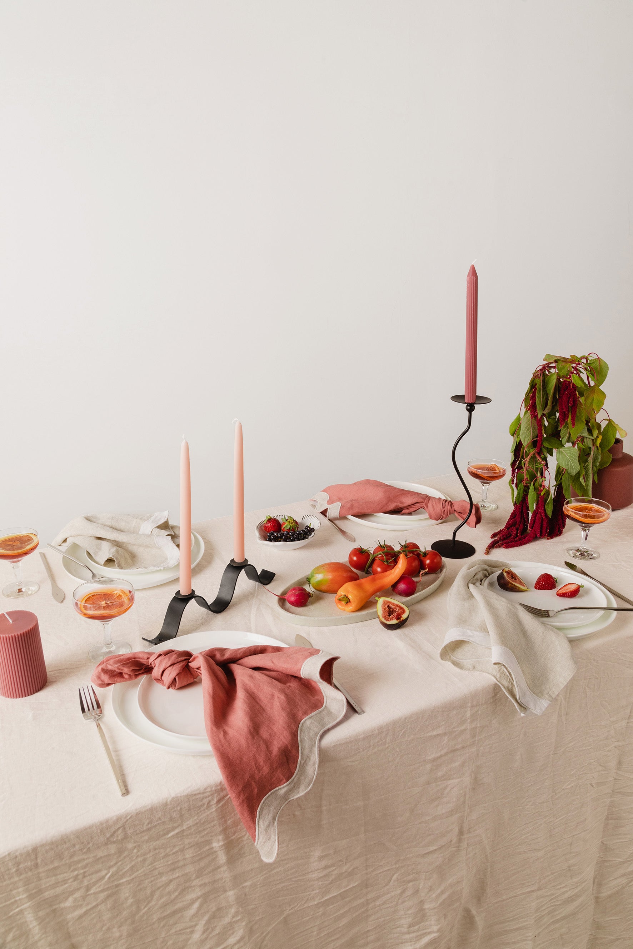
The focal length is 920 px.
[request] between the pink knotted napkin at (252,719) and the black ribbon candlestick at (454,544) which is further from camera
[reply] black ribbon candlestick
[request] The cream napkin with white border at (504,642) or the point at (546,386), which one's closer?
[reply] cream napkin with white border at (504,642)
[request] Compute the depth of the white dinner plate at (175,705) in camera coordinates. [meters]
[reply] 1.24
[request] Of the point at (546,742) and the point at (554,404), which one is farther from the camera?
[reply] point at (554,404)
